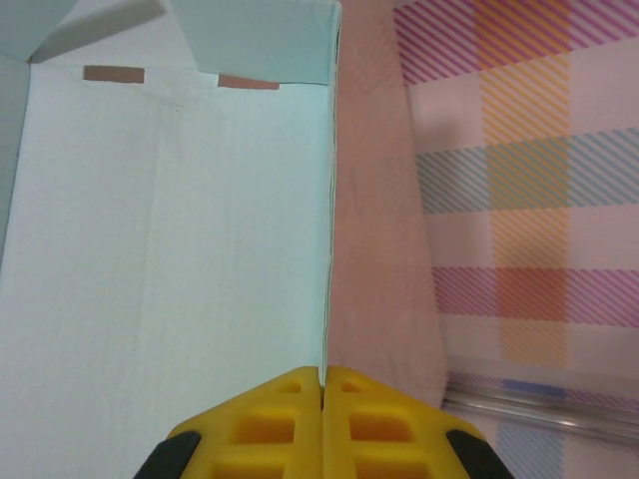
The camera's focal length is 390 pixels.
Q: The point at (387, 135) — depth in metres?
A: 0.414 m
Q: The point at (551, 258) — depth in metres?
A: 0.512 m
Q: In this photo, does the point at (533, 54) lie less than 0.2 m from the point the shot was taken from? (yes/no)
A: no
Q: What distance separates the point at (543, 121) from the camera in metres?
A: 0.443 m
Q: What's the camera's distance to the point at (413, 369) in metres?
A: 0.490 m
